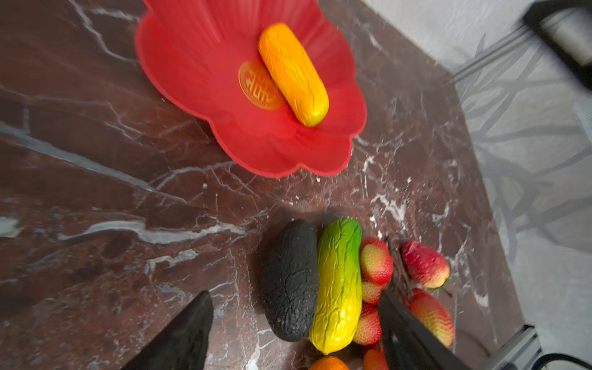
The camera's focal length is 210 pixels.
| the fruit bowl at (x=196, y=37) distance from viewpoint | 21.3 cm. |
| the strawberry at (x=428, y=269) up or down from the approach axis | Down. |
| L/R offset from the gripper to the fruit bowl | Left by 9.8 cm. |
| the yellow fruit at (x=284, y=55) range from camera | 23.7 cm. |
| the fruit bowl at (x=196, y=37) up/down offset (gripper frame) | Up by 11.8 cm. |
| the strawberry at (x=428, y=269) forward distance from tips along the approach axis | 14.9 cm. |
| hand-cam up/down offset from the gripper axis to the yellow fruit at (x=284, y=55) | Up by 10.4 cm. |
